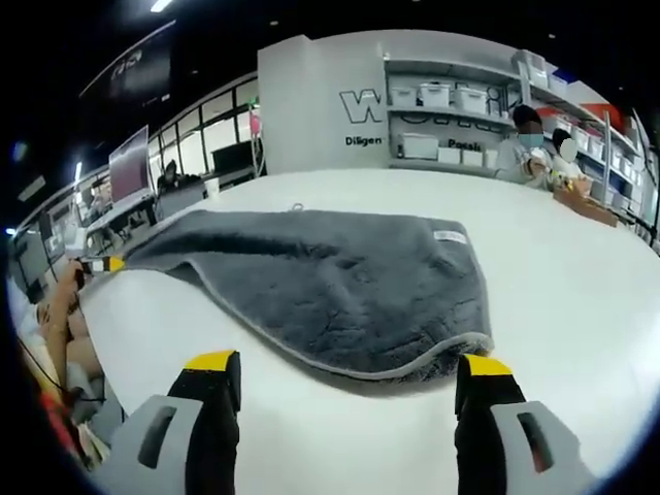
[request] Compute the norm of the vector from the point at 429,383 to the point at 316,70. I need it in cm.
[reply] 317.6 cm.
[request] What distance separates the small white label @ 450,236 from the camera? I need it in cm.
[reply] 30.9 cm.
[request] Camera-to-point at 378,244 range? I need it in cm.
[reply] 29.7 cm.
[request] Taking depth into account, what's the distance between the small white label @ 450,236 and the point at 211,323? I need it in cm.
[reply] 34.2 cm.
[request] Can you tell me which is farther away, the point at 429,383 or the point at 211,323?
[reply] The point at 211,323.
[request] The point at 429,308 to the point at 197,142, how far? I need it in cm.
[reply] 530.0 cm.
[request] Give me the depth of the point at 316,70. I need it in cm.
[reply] 204.2 cm.
